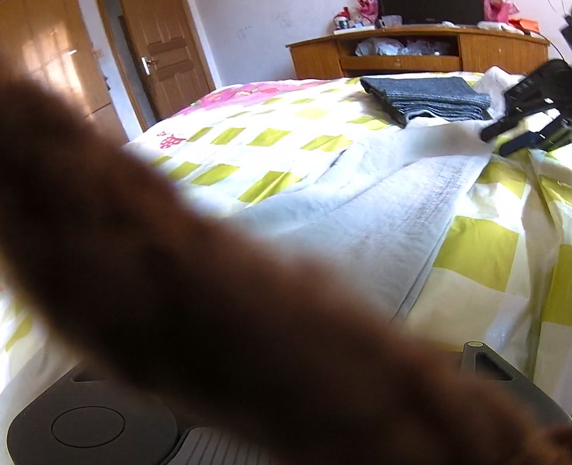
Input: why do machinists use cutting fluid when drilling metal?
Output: It cools and lubricates the cut so the tool lasts longer.
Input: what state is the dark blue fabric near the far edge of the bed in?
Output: It's folded into a flat bundle.
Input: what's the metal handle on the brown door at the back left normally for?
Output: It's used to open and shut the door.
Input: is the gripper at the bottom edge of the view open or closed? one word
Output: Open
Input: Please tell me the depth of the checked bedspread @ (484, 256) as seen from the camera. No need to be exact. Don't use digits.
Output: one hundred sixty-two millimetres
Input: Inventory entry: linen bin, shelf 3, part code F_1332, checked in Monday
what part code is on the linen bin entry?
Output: F_1332
